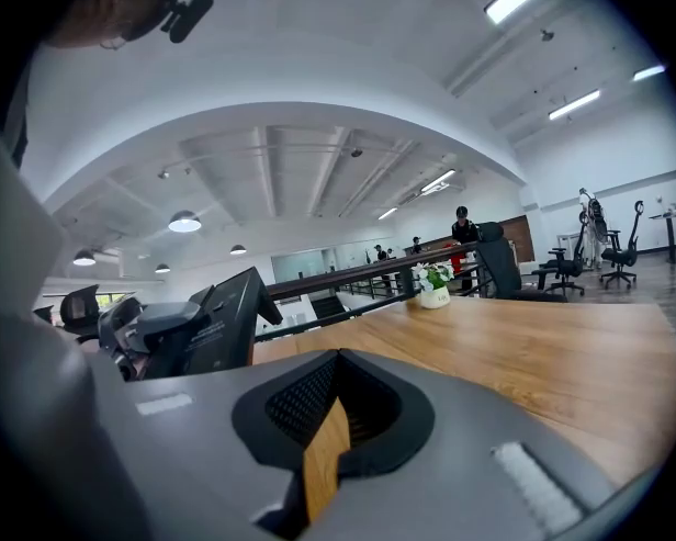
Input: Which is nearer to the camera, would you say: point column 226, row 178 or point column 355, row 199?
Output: Point column 226, row 178, by the look of it.
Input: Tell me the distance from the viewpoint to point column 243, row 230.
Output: 5.26 metres.
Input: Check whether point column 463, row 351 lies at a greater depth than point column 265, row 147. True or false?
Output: False.
